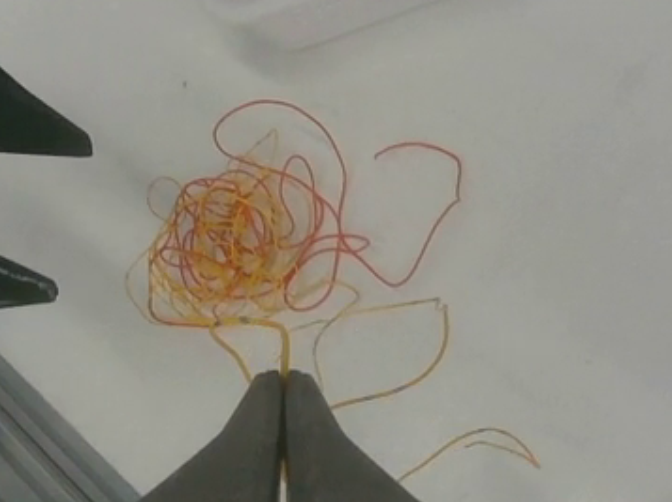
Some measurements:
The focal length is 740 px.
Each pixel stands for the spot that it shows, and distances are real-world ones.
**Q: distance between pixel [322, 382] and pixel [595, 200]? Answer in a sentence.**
I'd say 223 mm.

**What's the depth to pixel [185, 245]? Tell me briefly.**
About 570 mm from the camera.

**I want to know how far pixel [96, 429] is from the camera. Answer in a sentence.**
The depth is 542 mm.

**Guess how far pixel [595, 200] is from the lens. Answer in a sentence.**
I'd estimate 513 mm.

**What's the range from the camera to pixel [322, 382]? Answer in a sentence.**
It's roughly 512 mm from the lens.

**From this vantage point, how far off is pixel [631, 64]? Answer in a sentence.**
The camera is 539 mm from pixel [631, 64].

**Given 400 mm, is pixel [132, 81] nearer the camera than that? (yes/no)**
No

